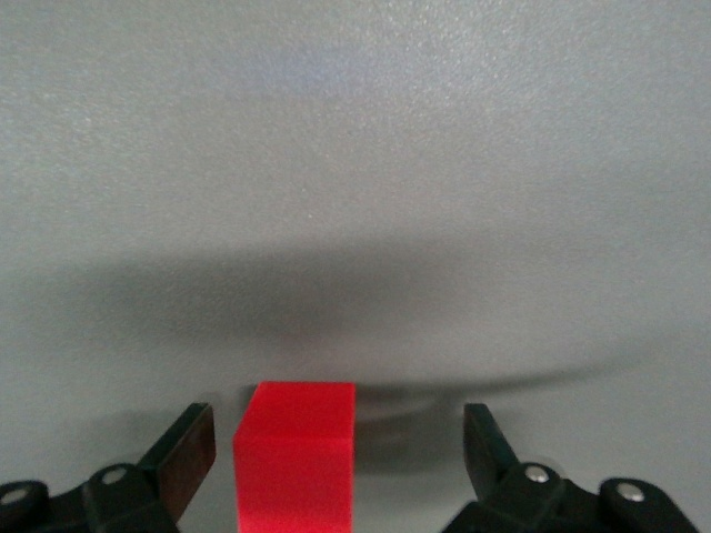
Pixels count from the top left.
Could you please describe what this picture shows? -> The picture shows a red block between the two black fingers of an open gripper, against a plain grey surface with soft shadows.
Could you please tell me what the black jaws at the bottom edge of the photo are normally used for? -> They are normally used for gripping and holding objects.
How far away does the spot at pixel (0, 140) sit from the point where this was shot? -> 13.5 cm.
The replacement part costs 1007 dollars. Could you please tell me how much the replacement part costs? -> 1007 dollars.
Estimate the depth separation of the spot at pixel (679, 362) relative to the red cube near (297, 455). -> 3.3 cm.
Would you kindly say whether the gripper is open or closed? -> It is open.
